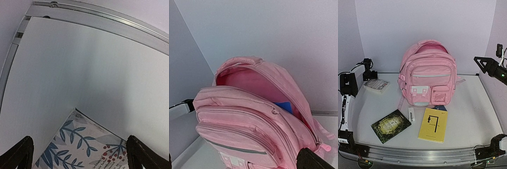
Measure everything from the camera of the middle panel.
measured fingertip distance to the bag near (256, 122) ... 17.5 centimetres
